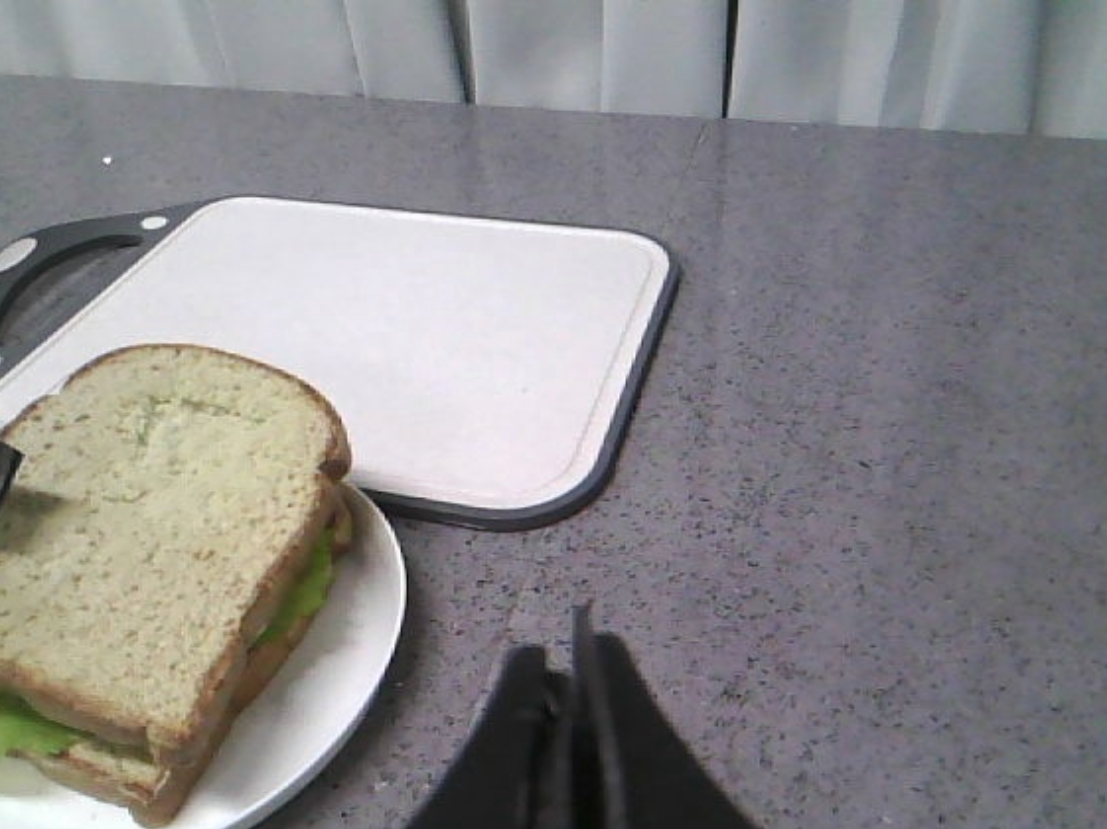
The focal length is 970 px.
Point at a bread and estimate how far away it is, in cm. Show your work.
Position in the image: (172, 502)
Opposite edges: (34, 707), (220, 352)
Apparent span = √((220 - 34)² + (707 - 352)²) = 401 px
Real span ≈ 14.0 cm
Distance = focal length × real span / apparent span = 970 × 14.0 / 401 = 33.9 cm
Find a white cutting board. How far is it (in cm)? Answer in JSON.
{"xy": [474, 346], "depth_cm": 48.5}
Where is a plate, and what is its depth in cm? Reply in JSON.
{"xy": [10, 828], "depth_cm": 30.5}
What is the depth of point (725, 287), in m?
0.529
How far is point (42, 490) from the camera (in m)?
0.320
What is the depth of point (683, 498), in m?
0.405
